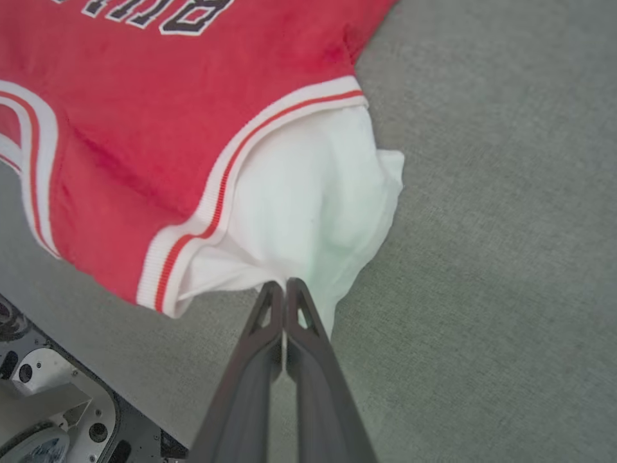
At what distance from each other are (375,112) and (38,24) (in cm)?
22.4

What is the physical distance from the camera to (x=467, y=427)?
162 mm

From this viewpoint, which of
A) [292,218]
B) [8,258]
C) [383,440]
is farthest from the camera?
[8,258]

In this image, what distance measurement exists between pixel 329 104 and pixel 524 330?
14.7 cm

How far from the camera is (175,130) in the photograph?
16.2 cm

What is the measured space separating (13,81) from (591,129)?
13.28 inches

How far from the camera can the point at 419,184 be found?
18.1 centimetres

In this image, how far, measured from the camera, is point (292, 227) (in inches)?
5.28

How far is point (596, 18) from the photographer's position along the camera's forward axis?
0.197m

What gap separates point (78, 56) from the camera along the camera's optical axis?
177 millimetres

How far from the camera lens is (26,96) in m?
0.169

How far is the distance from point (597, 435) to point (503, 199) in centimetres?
12.3

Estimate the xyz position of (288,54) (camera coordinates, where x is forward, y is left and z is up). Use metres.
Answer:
(0.166, 0.011, 0.092)

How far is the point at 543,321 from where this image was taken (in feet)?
0.550

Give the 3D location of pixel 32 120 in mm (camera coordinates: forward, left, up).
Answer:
(164, 155, 62)

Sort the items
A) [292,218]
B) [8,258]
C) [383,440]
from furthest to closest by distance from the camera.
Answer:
[8,258]
[383,440]
[292,218]

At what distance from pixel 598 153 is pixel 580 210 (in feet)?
0.115

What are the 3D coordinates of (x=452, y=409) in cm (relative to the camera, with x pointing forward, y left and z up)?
(16.4, -7.1, -8.8)

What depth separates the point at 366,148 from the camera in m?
0.155

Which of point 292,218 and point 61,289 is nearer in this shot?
point 292,218

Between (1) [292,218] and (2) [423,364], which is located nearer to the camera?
(1) [292,218]

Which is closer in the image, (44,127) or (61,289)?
(44,127)

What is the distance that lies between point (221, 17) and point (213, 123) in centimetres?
6.5
